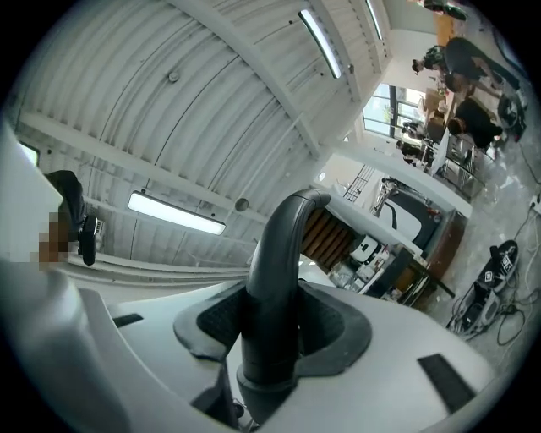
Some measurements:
Question: Would you say the smooth curved handle tube at pixel (275, 287) is behind the spot at pixel (230, 135), depth-wise, from the camera's view?
Answer: No.

Question: Would you say the spot at pixel (240, 235) is behind the spot at pixel (234, 141), depth-wise, from the camera's view?
Answer: Yes.

Question: Would you say the spot at pixel (259, 127) is behind the spot at pixel (296, 168), depth-wise, from the camera's view?
Answer: No.

